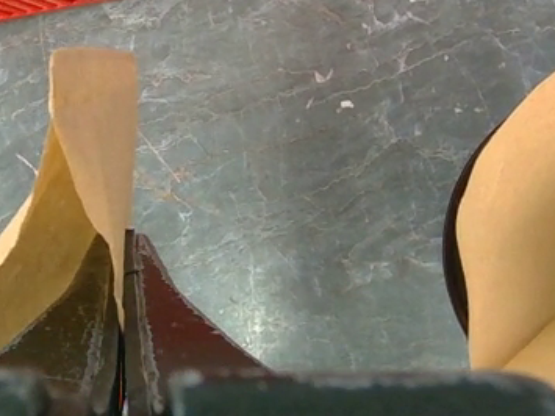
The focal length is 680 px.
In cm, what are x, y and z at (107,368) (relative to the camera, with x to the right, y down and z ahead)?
(-2.0, 1.9, 7.8)

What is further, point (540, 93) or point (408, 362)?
point (408, 362)

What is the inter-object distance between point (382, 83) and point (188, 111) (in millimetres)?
130

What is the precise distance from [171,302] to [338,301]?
34.0 centimetres

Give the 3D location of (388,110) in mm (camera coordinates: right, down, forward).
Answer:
(65, -61, 436)

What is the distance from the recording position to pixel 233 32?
0.466 meters

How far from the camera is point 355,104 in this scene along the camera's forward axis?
0.441m

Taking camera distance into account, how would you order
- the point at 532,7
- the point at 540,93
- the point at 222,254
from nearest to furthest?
the point at 540,93
the point at 532,7
the point at 222,254

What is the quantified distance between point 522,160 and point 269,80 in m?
0.276

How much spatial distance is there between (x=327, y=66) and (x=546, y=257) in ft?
0.812

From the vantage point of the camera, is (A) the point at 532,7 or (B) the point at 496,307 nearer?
(B) the point at 496,307

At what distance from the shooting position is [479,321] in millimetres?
188

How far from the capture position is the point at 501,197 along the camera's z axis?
0.199 meters

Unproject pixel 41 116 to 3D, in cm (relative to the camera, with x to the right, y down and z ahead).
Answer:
(-18.4, -7.1, 50.2)

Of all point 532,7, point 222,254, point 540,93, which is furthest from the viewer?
point 222,254

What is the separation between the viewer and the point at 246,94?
46.0 centimetres

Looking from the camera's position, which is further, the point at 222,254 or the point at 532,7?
the point at 222,254

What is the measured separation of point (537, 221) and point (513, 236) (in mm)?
17

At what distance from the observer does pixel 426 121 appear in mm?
430

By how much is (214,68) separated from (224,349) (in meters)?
0.400

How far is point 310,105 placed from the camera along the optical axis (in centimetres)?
44.8

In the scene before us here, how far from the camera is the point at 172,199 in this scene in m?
0.468

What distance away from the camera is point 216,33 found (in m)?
0.469
